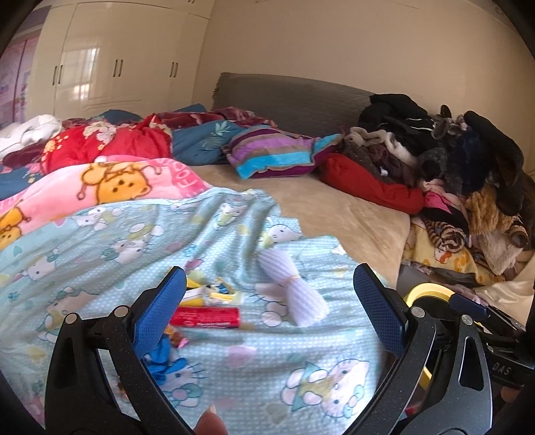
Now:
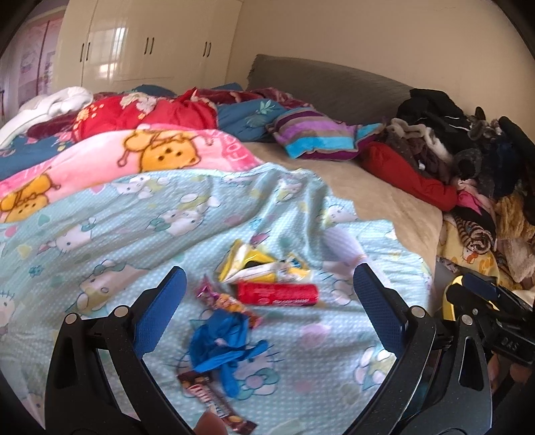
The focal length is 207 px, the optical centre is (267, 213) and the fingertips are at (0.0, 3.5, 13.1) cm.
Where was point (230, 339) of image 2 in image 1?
[152, 355]
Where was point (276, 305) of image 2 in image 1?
[201, 327]
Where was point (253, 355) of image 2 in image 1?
[173, 370]
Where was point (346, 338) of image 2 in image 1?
[273, 359]
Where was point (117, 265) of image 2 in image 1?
[74, 291]
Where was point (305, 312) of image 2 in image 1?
[229, 334]
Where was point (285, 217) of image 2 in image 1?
[222, 241]
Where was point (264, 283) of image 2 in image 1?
[190, 307]
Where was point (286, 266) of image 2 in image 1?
[210, 291]
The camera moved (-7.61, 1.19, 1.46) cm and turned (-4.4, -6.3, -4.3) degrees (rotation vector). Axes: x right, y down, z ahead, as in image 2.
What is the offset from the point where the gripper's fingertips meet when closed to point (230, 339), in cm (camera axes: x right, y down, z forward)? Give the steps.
Match in image 1: (152, 355)
Lens distortion: too large to triangulate
Estimated depth ≈ 15.4 cm
Right of the camera ≈ -3.3 cm
Down from the camera ≈ 11.0 cm
From the fingertips = (right, down, depth) − fingertips = (-3.3, 11.0, 15.4) − (0.0, 3.5, 13.1) = (-3.3, 7.5, 2.3) cm
Between the fingers? no
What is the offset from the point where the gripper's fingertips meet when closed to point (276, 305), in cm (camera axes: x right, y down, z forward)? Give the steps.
Match in image 1: (201, 327)
Lens distortion: too large to triangulate
Estimated depth ≈ 21.9 cm
Right of the camera ≈ 1.1 cm
Down from the camera ≈ 10.5 cm
From the fingertips = (right, down, depth) − fingertips = (1.1, 10.5, 21.9) − (0.0, 3.5, 13.1) = (1.1, 7.0, 8.8) cm
Between the fingers? no
